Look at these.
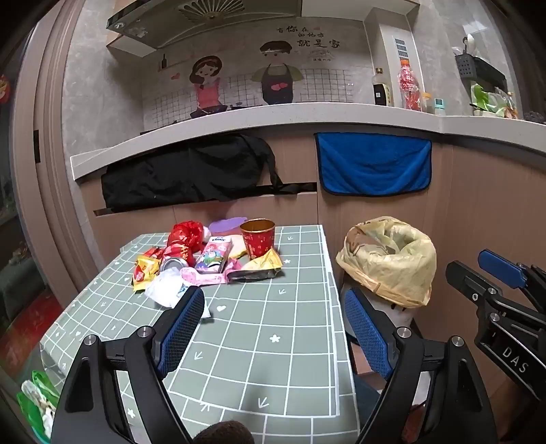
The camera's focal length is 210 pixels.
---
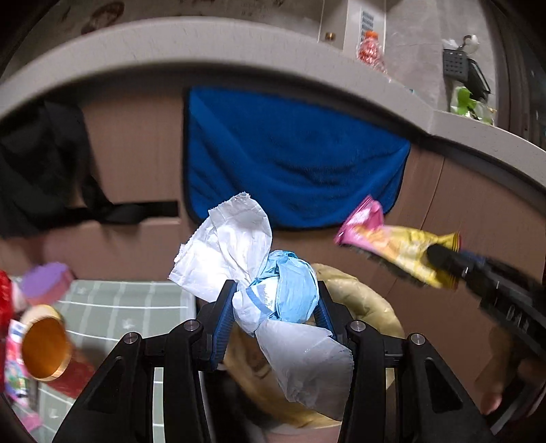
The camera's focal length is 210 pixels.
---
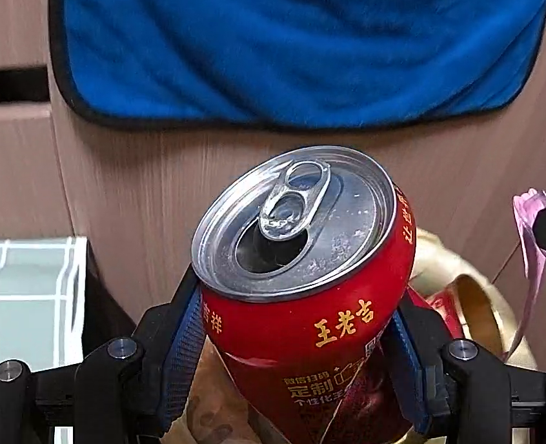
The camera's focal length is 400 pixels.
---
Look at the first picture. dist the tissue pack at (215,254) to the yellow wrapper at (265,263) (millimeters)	113
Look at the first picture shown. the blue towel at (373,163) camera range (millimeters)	499
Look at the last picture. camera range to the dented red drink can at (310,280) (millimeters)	78
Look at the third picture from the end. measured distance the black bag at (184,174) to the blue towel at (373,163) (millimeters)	526
